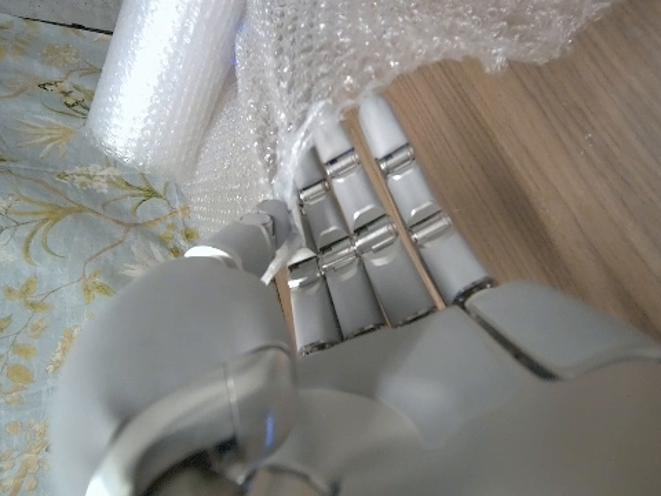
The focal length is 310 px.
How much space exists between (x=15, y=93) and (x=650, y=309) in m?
1.03

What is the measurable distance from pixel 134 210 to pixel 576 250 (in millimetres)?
698

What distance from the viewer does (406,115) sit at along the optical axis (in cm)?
33.5

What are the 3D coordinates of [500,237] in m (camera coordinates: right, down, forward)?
(0.146, -0.008, 0.264)

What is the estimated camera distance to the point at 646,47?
0.611ft

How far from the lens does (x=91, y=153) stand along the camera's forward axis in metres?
0.64

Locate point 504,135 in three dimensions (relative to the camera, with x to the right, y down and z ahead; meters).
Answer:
(0.144, -0.085, 0.256)

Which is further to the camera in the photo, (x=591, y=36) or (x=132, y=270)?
(x=132, y=270)

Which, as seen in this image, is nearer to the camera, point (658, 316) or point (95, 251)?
point (658, 316)

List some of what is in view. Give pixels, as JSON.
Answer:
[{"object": "crinkled sheet", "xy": [350, 55]}, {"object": "roll", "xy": [164, 83]}]

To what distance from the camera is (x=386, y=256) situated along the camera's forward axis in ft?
0.34

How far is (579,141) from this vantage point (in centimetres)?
21.6

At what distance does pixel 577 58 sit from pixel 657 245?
0.12 m

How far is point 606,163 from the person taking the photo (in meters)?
0.20

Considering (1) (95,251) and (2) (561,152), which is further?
(1) (95,251)

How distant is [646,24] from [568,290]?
156 mm

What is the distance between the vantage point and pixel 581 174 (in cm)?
21.6

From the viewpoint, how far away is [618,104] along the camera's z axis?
0.20 m
